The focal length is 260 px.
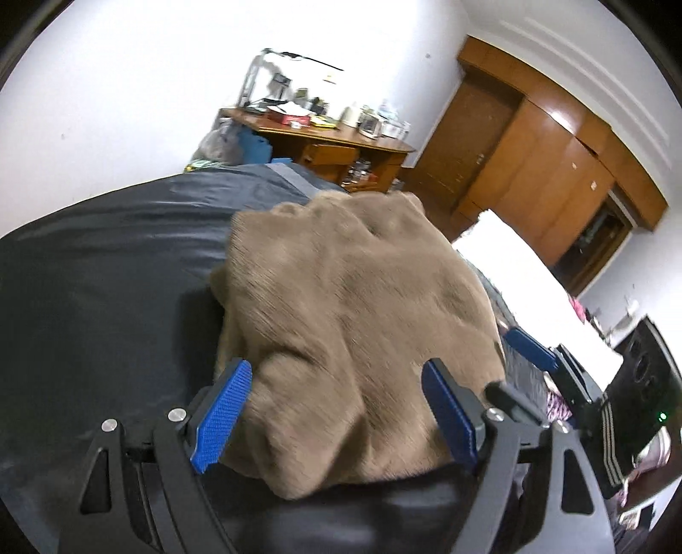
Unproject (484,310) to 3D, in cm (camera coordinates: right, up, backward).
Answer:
(12.6, -2.0, -19.7)

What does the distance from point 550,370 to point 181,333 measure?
11.86 inches

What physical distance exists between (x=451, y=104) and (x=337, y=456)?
4393 millimetres

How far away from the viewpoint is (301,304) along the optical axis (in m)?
0.153

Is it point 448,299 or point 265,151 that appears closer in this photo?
point 448,299

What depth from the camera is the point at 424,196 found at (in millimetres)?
3367

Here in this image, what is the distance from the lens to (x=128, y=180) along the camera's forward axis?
0.989 metres

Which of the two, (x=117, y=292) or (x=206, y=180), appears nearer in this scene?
(x=117, y=292)

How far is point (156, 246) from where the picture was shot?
0.248 m

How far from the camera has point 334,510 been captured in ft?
0.468

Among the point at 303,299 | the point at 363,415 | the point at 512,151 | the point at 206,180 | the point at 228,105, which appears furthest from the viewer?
the point at 512,151

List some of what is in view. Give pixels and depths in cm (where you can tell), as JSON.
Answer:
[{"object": "brown garment", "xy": [358, 324], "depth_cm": 15.8}, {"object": "dark grey-black bed cover", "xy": [98, 273]}]

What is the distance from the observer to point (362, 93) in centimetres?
180.4

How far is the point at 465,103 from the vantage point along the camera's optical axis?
2.813 metres

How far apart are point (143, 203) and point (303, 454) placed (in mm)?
369

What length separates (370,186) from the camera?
2090mm

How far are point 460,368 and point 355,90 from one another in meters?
2.328

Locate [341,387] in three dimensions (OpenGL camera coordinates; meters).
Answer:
(0.002, -0.052, -0.128)
